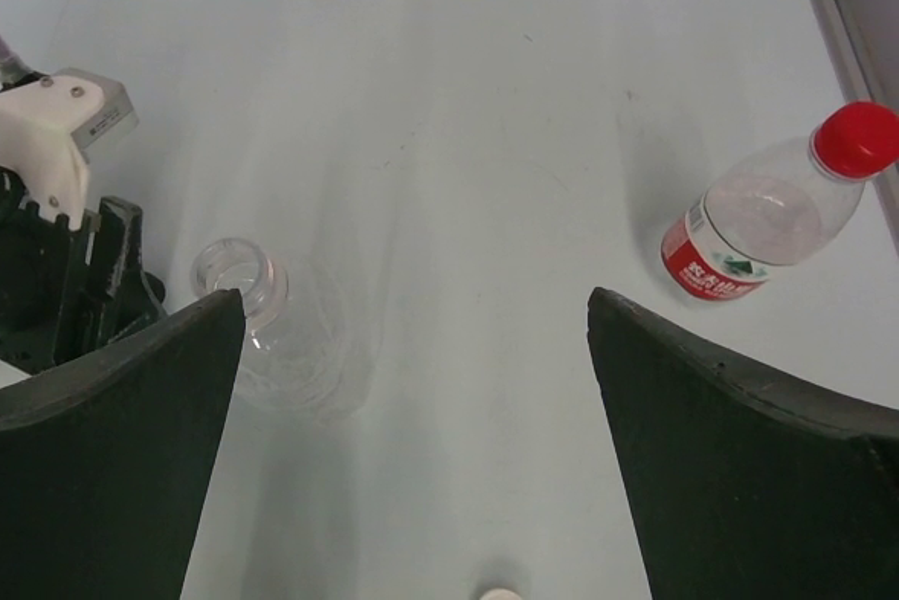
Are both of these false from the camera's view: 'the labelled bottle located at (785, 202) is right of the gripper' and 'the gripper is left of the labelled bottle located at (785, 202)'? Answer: no
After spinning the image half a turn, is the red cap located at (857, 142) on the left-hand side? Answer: yes
